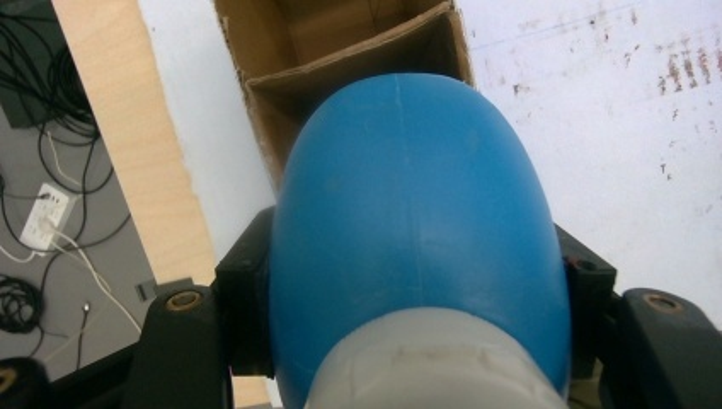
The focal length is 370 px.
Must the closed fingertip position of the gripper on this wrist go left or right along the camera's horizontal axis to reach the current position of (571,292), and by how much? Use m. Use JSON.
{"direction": "right", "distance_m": 0.035}

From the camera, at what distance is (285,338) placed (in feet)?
0.24

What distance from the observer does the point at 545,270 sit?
0.238ft

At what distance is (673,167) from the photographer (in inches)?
12.42

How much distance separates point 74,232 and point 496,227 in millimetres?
1377

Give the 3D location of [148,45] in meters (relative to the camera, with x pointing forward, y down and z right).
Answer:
(0.346, -0.151, -0.200)

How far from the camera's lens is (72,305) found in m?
1.16

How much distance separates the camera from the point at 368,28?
308 mm

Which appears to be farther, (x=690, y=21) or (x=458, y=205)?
(x=690, y=21)

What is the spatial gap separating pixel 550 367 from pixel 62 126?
1354mm

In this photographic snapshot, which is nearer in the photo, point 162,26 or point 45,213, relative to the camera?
point 162,26

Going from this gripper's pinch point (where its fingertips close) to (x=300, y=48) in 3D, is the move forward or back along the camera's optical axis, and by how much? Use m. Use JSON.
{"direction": "forward", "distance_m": 0.201}

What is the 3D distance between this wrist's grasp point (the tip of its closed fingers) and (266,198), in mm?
259

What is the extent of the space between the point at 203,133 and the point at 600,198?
366 millimetres

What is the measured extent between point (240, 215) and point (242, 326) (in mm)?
296

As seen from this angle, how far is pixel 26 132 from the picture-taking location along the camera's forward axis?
1068mm

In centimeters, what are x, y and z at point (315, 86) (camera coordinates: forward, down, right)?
(19.1, -6.2, -2.4)

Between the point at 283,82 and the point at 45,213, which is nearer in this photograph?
the point at 283,82

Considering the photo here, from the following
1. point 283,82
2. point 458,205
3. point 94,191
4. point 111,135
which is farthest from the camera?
point 94,191

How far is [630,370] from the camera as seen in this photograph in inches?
2.52

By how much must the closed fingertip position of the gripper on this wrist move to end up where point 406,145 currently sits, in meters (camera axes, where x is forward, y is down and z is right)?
(-0.037, -0.020, 0.000)

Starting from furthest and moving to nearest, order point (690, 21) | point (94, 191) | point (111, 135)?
1. point (94, 191)
2. point (111, 135)
3. point (690, 21)

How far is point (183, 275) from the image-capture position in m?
0.39

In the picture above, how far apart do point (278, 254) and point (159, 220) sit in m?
0.36

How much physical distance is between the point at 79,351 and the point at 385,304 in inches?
60.07

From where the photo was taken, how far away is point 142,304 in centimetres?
113.9

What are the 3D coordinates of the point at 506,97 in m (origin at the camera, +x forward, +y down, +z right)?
(0.317, -0.093, 0.125)
